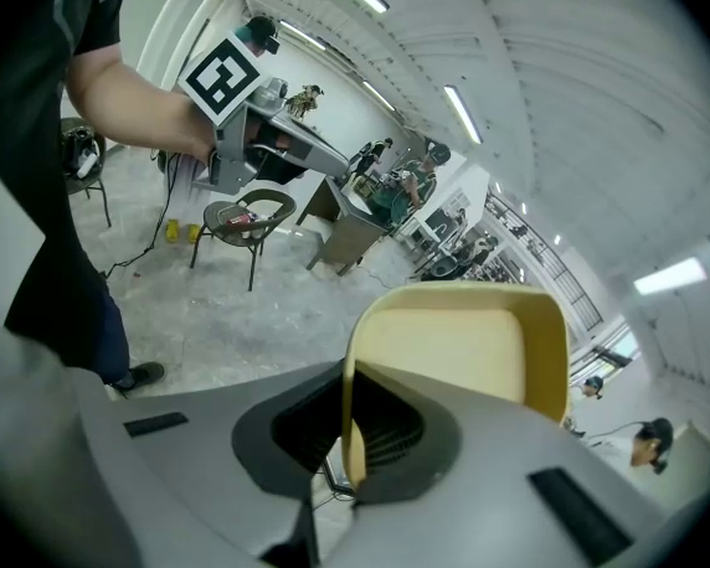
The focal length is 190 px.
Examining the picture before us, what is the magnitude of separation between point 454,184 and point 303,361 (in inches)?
165.45

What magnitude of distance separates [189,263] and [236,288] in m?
0.38

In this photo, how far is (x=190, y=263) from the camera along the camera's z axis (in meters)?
1.04

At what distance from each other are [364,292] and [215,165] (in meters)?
2.02

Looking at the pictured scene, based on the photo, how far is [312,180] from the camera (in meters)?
3.06

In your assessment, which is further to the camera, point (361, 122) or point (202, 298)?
point (361, 122)

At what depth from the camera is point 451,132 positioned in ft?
9.96

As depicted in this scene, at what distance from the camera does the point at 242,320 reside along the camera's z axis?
1093mm

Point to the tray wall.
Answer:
(462,344)

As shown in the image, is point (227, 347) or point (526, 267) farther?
point (526, 267)

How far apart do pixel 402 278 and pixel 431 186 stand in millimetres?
1731

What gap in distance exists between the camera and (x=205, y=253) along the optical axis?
1159 millimetres

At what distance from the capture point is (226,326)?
100.1cm

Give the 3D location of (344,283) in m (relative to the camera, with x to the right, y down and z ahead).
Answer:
(-0.114, -0.006, 2.012)

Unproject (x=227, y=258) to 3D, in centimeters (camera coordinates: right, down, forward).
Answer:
(-97.8, -18.7, 126.8)

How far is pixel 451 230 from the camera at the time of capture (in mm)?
3788

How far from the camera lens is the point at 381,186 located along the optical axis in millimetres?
1673

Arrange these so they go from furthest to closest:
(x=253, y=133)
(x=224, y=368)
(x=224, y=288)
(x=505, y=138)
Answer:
1. (x=505, y=138)
2. (x=224, y=288)
3. (x=224, y=368)
4. (x=253, y=133)
